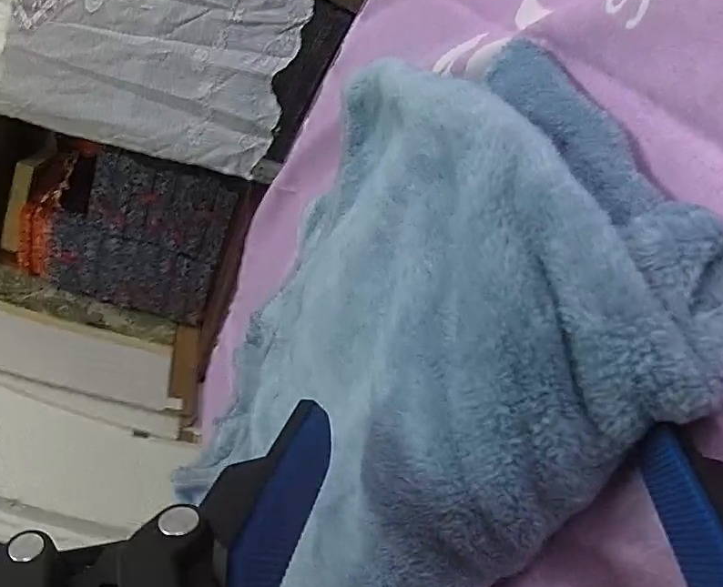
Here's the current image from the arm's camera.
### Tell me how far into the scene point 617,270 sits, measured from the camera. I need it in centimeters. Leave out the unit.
10.5

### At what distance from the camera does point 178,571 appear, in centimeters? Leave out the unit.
7.3

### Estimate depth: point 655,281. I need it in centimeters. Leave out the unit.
10.3

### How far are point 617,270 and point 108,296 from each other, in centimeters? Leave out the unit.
167.8

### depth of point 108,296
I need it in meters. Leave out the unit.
1.568

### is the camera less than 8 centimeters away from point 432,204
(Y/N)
N

